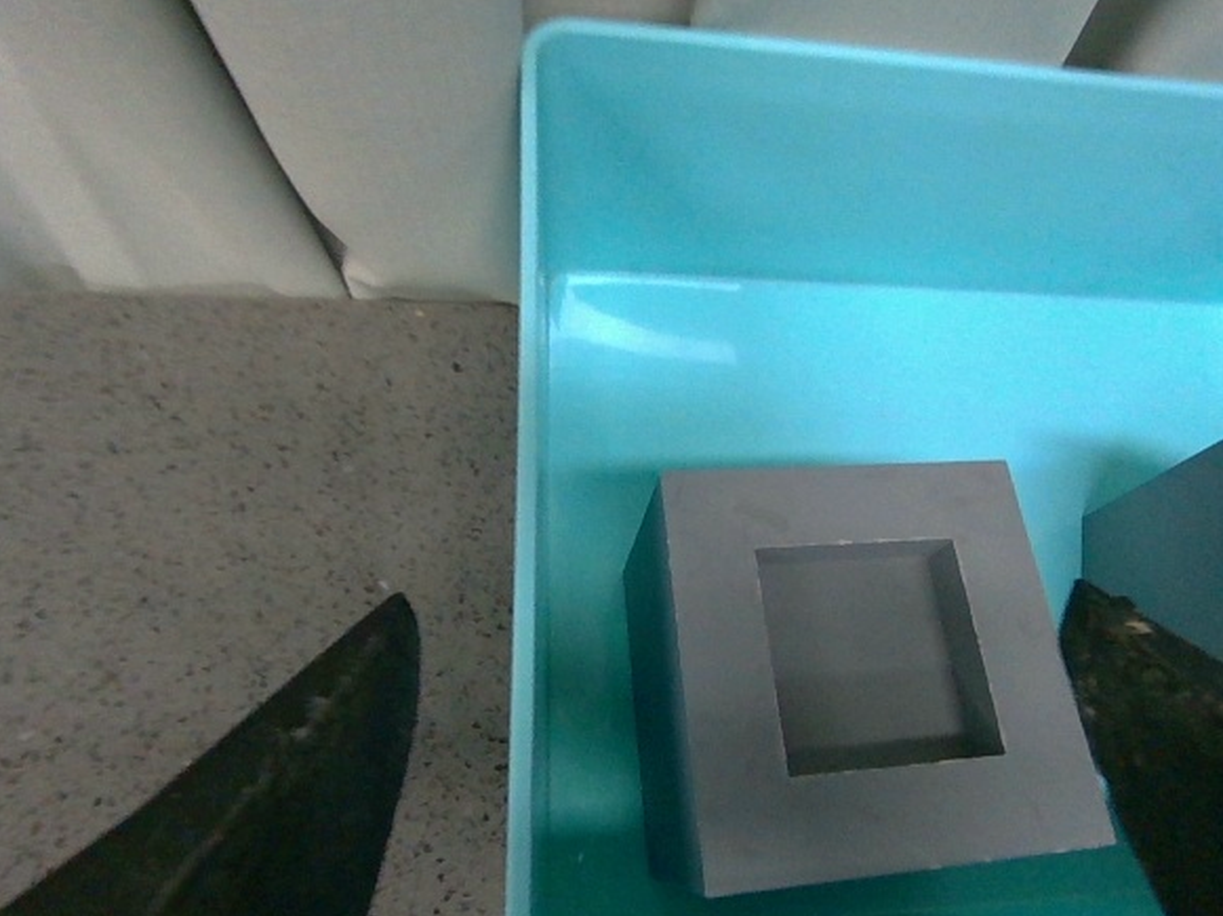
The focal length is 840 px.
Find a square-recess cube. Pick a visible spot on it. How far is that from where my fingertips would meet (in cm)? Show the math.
Where the fingertips would meet: pixel (736, 618), depth ~ 10.2 cm
Square-recess cube: pixel (861, 674), depth ~ 18.9 cm
Forward = object depth - fingertip depth = 18.9 - 10.2 = 8.7 cm
Right of the fingertips ~ 3.7 cm
Down from the fingertips ~ 2.9 cm
Straight-line distance = sqrt(forward**2 + right**2 + down**2) = sqrt(8.7**2 + 3.7**2 + 2.9**2) = 9.9 cm
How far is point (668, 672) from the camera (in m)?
0.18
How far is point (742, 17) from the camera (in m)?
0.22
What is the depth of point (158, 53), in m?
0.20
